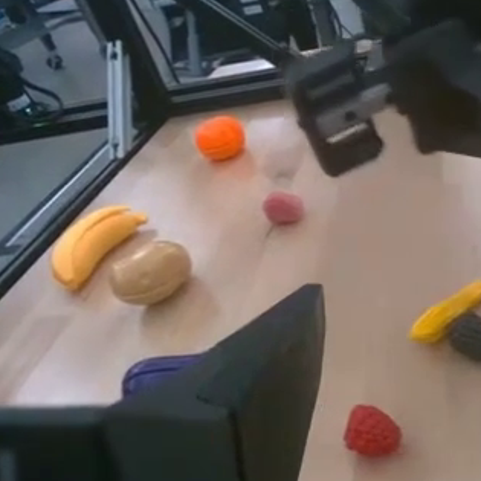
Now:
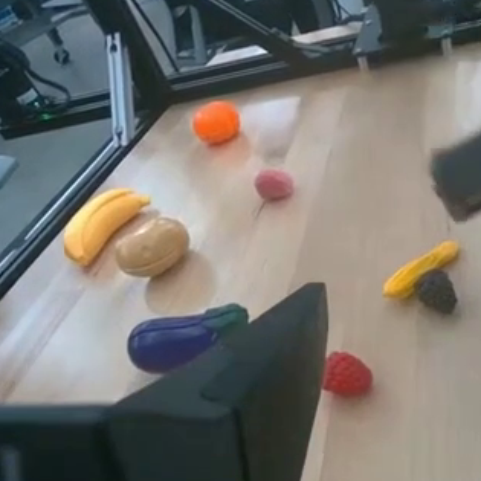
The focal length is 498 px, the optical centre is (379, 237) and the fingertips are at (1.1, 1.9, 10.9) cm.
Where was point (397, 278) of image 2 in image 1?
[426, 320]
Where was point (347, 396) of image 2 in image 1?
[375, 457]
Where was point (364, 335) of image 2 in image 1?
[390, 384]
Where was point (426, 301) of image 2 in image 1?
[458, 347]
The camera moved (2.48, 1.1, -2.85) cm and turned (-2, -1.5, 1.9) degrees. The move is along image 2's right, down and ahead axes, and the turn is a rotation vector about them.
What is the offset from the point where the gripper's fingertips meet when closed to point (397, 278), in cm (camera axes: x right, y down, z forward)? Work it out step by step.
Match in image 1: (426, 320)
Lens distortion: small
With the camera's turn undone = (426, 320) rotated by (2, 1.5, -1.9) degrees = (441, 301)
Shift in x = 441 − 397 = 44 px
Pixels from centre = 441 − 379 = 62 px
Depth = (focal length × move right − pixels from centre × move ahead) ÷ shift = (498 × 2.48 − 62 × (-2.85)) ÷ 44 = (1235.04 − (-176.7)) ÷ 44 = 1411.74 ÷ 44 = 32.1 cm
Right of the camera = (x − centre x) × depth ÷ focal length = (397 − 379) × 32.1 ÷ 498 = 1.2 cm
Down from the camera = (y − centre y) × depth ÷ focal length = (278 − 237) × 32.1 ÷ 498 = 2.6 cm
From the fingertips = (right, down, depth) − fingertips = (1.2, 2.6, 32.1) − (1.1, 1.9, 10.9) = (0.1, 0.7, 21.2) cm
Would closing now pinch that exact spot? no
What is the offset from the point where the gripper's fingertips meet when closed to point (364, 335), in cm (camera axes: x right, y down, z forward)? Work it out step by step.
Match in image 1: (390, 384)
Lens distortion: small
With the camera's turn undone = (390, 384) rotated by (2, 1.5, -1.9) degrees = (407, 365)
Shift in x = 407 − 364 = 43 px
Pixels from centre = 407 − 379 = 28 px
Depth = (focal length × move right − pixels from centre × move ahead) ÷ shift = (498 × 2.48 − 28 × (-2.85)) ÷ 43 = (1235.04 − (-79.8)) ÷ 43 = 1314.84 ÷ 43 = 30.6 cm
Right of the camera = (x − centre x) × depth ÷ focal length = (364 − 379) × 30.6 ÷ 498 = -0.9 cm
Down from the camera = (y − centre y) × depth ÷ focal length = (335 − 237) × 30.6 ÷ 498 = 6.0 cm
From the fingertips = (right, down, depth) − fingertips = (-0.9, 6.0, 30.6) − (1.1, 1.9, 10.9) = (-2.0, 4.1, 19.7) cm
Would closing now pinch that exact spot? no
